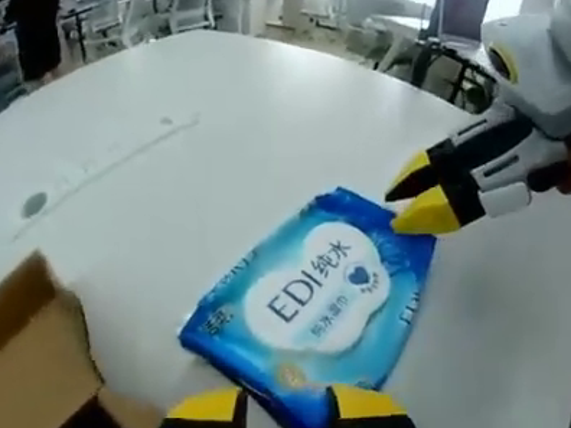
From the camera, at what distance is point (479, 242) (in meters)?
0.281

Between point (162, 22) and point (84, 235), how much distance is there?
307.6 cm

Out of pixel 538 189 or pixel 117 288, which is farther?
pixel 117 288

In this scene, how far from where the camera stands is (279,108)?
43.6 cm

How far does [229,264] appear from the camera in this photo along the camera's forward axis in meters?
0.240

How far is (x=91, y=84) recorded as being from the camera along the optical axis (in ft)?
1.784

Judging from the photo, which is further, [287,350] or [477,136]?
[477,136]

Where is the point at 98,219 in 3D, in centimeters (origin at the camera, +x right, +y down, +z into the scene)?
(-18.7, 0.0, 26.6)

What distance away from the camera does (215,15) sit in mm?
2893

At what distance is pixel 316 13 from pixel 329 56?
399.8 cm

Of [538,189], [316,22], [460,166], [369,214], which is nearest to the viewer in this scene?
[538,189]

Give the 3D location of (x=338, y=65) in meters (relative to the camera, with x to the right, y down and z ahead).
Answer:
(0.117, -0.341, 0.629)

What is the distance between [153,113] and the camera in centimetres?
42.1

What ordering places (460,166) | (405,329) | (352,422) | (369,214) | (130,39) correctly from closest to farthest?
(352,422)
(405,329)
(460,166)
(369,214)
(130,39)

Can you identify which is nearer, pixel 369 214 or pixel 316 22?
pixel 369 214

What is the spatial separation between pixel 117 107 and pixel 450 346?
1.849 ft

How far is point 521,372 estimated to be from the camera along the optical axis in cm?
17.8

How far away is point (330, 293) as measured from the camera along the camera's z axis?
0.186 m

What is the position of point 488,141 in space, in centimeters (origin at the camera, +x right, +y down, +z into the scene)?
(14.5, -5.7, 18.2)

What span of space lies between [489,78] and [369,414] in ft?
2.303

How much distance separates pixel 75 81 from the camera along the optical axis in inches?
22.75

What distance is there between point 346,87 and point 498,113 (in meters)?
0.390

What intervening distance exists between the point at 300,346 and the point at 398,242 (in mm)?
114
